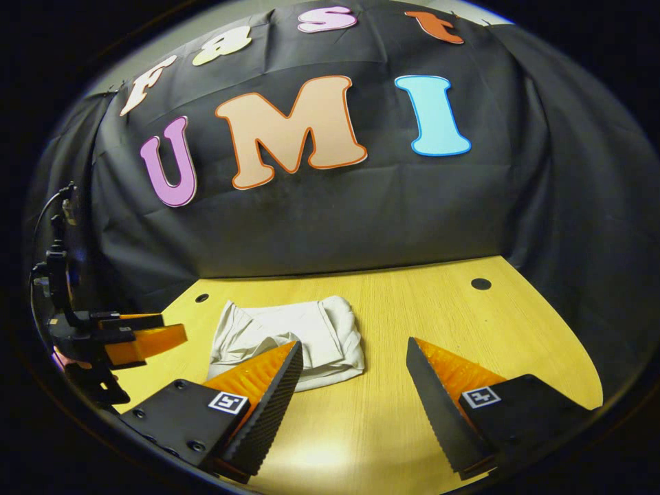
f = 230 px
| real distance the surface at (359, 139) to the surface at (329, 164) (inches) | 4.0 |
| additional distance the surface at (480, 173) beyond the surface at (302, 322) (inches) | 2.7 |
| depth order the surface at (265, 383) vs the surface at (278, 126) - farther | surface at (278, 126) |
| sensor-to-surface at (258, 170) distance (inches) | 20.5 |
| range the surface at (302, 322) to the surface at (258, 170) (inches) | 16.9 |
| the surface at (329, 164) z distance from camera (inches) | 19.8 |
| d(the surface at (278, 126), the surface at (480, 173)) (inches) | 20.9 |
